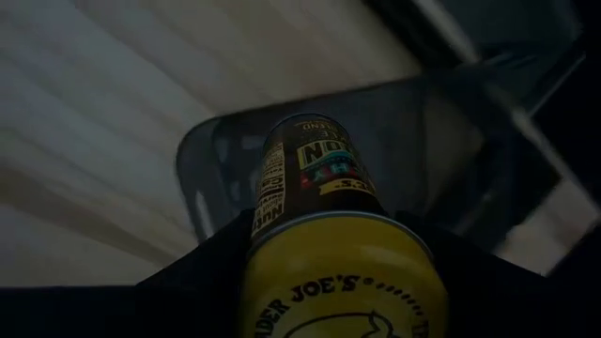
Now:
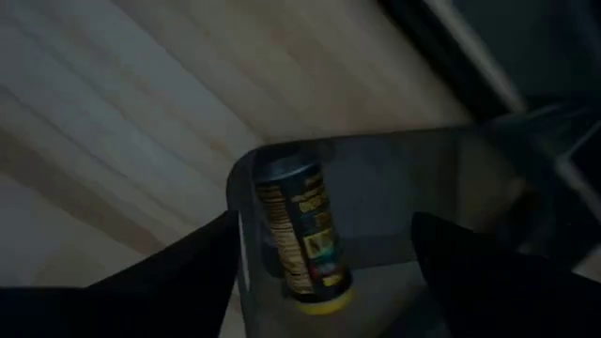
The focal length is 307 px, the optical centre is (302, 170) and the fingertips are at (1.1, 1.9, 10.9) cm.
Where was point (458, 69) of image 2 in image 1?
[407, 17]
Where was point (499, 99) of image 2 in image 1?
[452, 49]
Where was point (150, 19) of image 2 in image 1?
out of view
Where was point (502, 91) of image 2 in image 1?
[455, 41]
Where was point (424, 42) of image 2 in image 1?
out of view
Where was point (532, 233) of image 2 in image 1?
[495, 184]
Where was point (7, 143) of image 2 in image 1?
out of view
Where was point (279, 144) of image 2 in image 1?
[235, 113]
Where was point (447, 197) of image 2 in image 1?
[412, 154]
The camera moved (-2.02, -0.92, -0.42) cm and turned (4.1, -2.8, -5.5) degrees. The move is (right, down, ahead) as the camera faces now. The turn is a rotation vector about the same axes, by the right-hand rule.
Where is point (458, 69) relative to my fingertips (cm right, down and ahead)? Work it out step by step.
Match in image 1: (407, 17)
Lens distortion: small
With the camera's turn undone = (407, 17) rotated by (-4.1, 2.8, 5.5) degrees = (434, 52)
Disparity in x = 434 - 458 = -24 px
Pixels from centre = 434 - 302 = 132 px
Depth = (focal length · move right - pixels from centre · move ahead) / disparity = (307 · (-2.02) - 132 · (-0.42)) / (-24) = (-620.14 - (-55.44)) / (-24) = -564.7 / (-24) = 23.5 cm
Right of the camera ≈ 12.1 cm
Down from the camera ≈ -7.8 cm
From the fingertips = (right, down, depth) - fingertips = (12.1, -7.8, 23.5) - (1.1, 1.9, 10.9) = (11.0, -9.7, 12.6) cm
Is that point where the fingertips would close? no
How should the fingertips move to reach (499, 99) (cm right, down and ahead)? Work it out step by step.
Match in image 1: (452, 49)
Lens distortion: small
With the camera's turn undone = (452, 49) rotated by (-4.1, 2.8, 5.5) degrees = (477, 86)
Disparity in x = 477 - 499 = -22 px
Pixels from centre = 477 - 302 = 175 px
Depth = (focal length · move right - pixels from centre · move ahead) / disparity = (307 · (-2.02) - 175 · (-0.42)) / (-22) = (-620.14 - (-73.5)) / (-22) = -546.64 / (-22) = 24.8 cm
Right of the camera ≈ 16.1 cm
Down from the camera ≈ -5.8 cm
From the fingertips = (right, down, depth) - fingertips = (16.1, -5.8, 24.8) - (1.1, 1.9, 10.9) = (15.0, -7.7, 13.9) cm
Is that point where the fingertips would close? no
